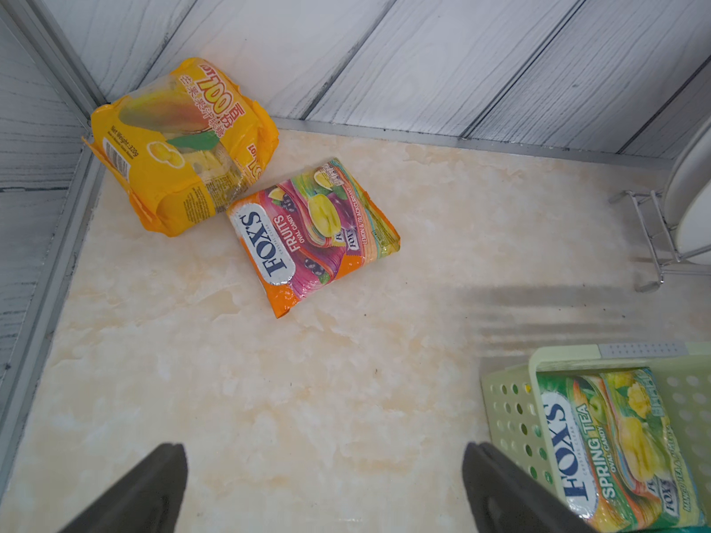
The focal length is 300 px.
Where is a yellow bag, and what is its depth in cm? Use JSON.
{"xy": [185, 141], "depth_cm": 30.9}
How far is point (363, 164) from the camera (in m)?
0.382
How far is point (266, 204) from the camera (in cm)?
33.1
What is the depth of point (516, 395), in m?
0.249
